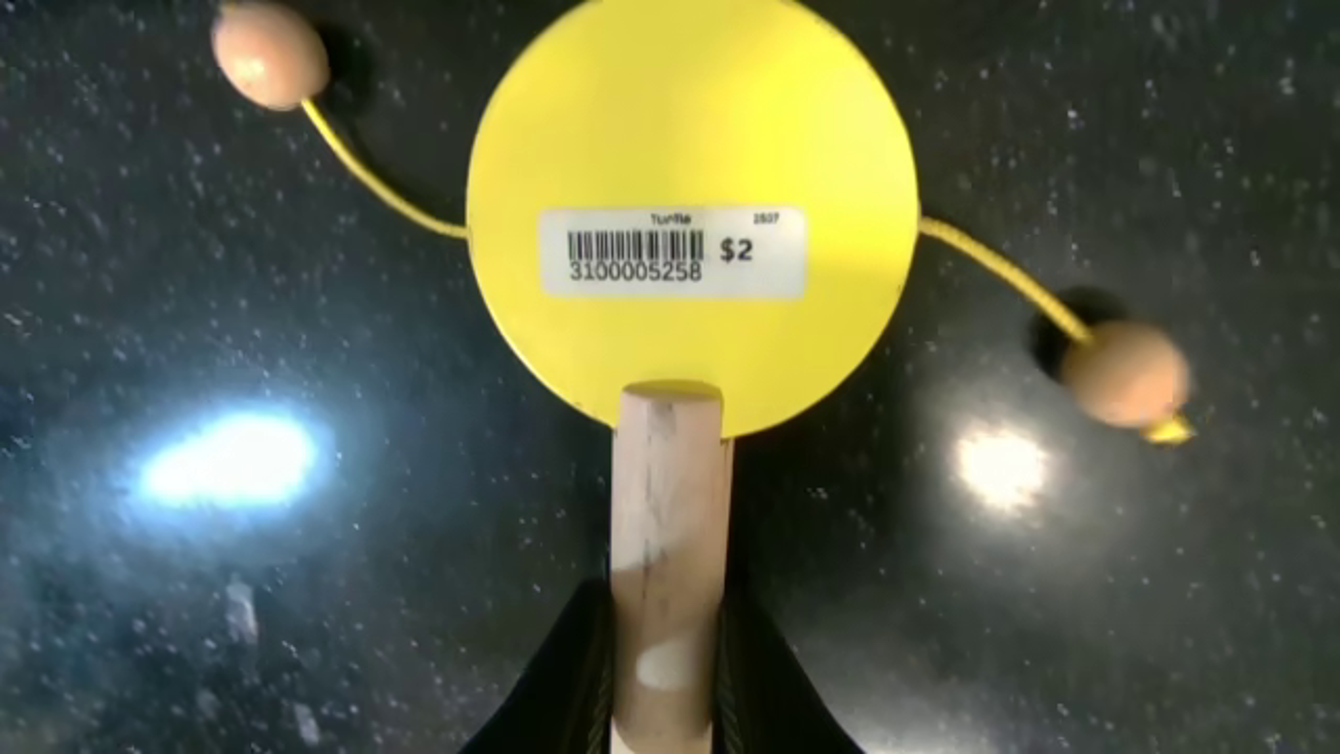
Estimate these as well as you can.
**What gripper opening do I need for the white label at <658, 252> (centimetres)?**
1.0 centimetres.

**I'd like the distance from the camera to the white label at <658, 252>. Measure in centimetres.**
8.2 centimetres.

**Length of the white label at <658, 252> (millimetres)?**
32 millimetres.

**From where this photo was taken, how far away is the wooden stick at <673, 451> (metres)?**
0.083 metres.

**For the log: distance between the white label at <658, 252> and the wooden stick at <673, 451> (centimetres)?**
2.4 centimetres.

